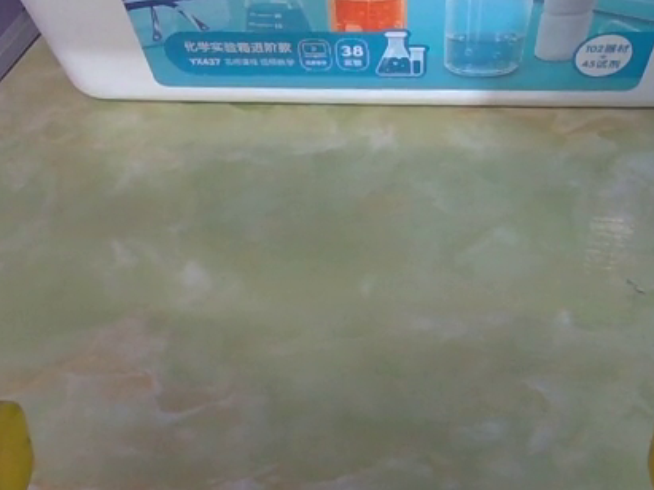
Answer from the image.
(1) The point at (346,414) — depth?
Solution: It's 17.3cm away.
(2) From this vantage point, how far off is the point at (422,342)?
Solution: The depth is 18.5cm.
(3) Can you tell how far the point at (159,126) is from the camera?
Solution: Depth: 25.5cm.
